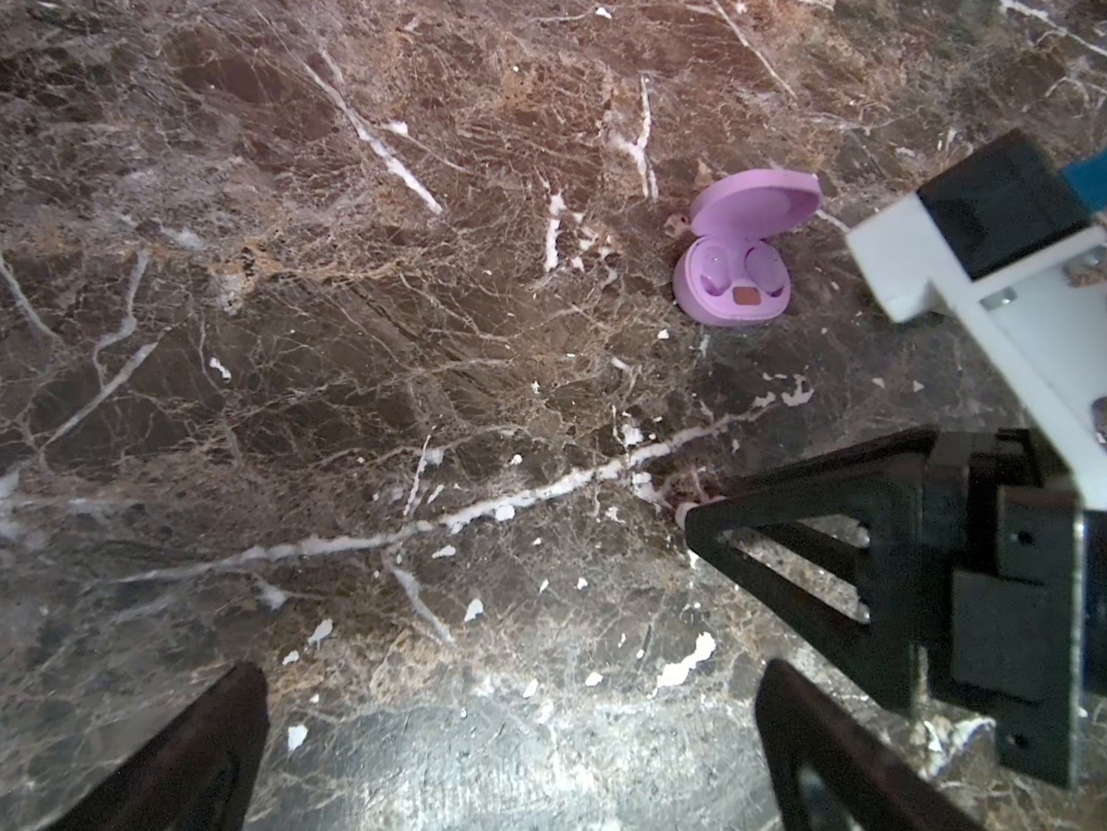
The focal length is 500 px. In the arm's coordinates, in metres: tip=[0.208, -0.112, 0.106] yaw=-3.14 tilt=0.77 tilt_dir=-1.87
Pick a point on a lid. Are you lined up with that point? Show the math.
Lid: at (757, 202)
Going straight down, the gripper lands at: (426, 620)
Offset right in the picture ≈ 0.131 m
Offset up in the picture ≈ 0.160 m
Picture right, in the arm's axes = (cos(yaw), sin(yaw)) = (cos(-3.14), sin(-3.14)) = (-1.000, -0.002)
Picture up, in the arm's axes = (-sin(yaw), cos(yaw)) = (0.002, -1.000)
Move = offset right * picture right + offset up * picture up = 0.131 * (-1.000, -0.002) + 0.160 * (0.002, -1.000) = (-0.131, -0.160) m
New position = tip + move = (0.208, -0.112) + (-0.131, -0.160) = (0.077, -0.272) m
Length of the move = sqrt((-0.131)^2 + (-0.160)^2) = 0.207 m
Lined up (within 0.02 m)? 0.207 >= 0.02, so no
